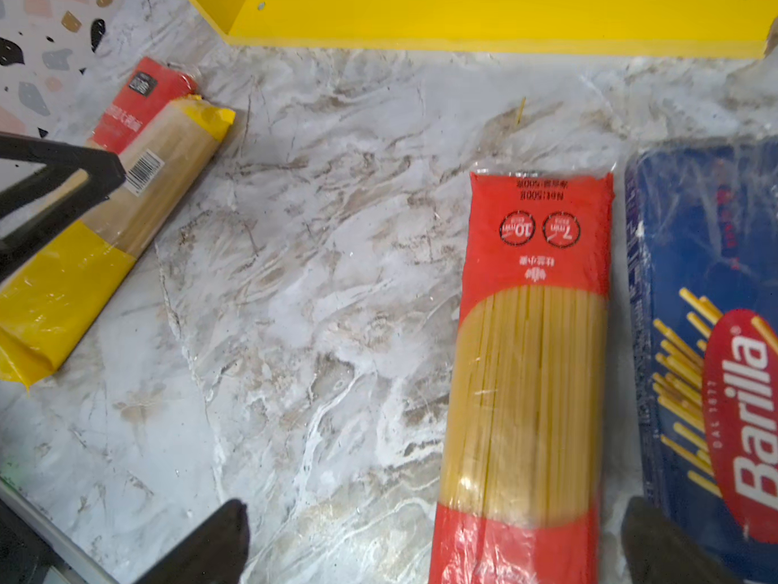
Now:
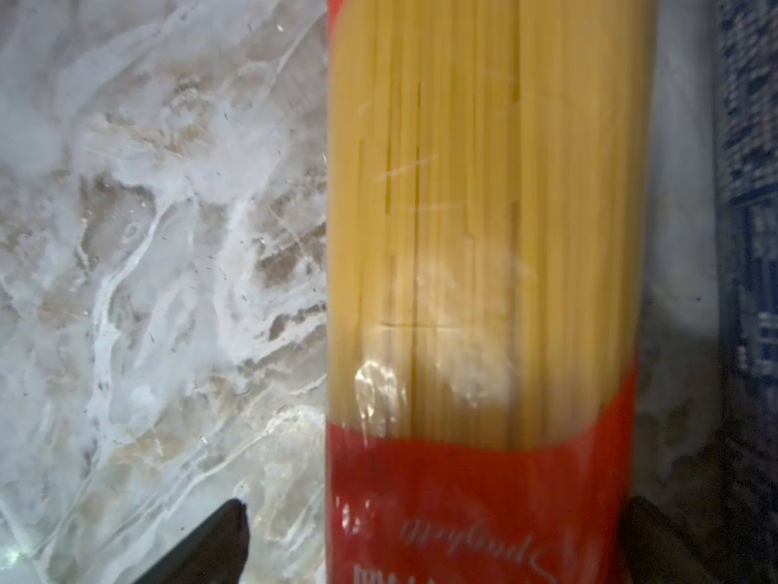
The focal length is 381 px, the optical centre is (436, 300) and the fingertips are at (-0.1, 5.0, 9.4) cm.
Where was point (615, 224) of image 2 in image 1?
[582, 428]
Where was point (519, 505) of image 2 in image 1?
[531, 558]
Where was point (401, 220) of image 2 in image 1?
[485, 412]
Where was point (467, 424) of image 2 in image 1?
[509, 513]
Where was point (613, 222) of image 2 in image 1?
[582, 427]
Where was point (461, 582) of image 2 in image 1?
out of view
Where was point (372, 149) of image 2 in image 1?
[475, 379]
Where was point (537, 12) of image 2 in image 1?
[550, 335]
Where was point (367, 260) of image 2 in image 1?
[468, 427]
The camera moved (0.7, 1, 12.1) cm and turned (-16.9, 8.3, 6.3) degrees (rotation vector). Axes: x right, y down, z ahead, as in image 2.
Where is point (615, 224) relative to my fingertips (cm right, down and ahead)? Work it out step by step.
Same point in image 1: (582, 428)
Lens distortion: small
Corrected for the turn = (582, 428) rotated by (16.9, -8.3, -6.3) degrees = (522, 296)
Parallax in x = 522 - 615 = -93 px
Pixels from centre = 522 - 436 = 86 px
Depth = (focal length * move right - pixels from centre * move ahead) / parallax = (381 * 0.7 - 86 * 12.1) / (-93) = (266.7 - 1040.6) / (-93) = -773.9 / (-93) = 8.3 cm
Right of the camera = (x - centre x) * depth / focal length = (615 - 436) * 8.3 / 381 = 3.9 cm
Down from the camera = (y - centre y) * depth / focal length = (224 - 300) * 8.3 / 381 = -1.7 cm
From the fingertips = (right, down, depth) - fingertips = (3.9, -1.7, 8.3) - (-0.1, 5.0, 9.4) = (4.0, -6.7, -1.1) cm
Between the fingers? no
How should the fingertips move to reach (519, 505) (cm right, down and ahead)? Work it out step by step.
Same point in image 1: (531, 558)
Lens distortion: small, but non-square pixels can throw off triangulation
Estimated depth ~ 7.9 cm
Right of the camera ~ 1.7 cm
Down from the camera ~ 4.0 cm
From the fingertips = (right, down, depth) - fingertips = (1.7, 4.0, 7.9) - (-0.1, 5.0, 9.4) = (1.8, -1.0, -1.5) cm
Between the fingers? maybe
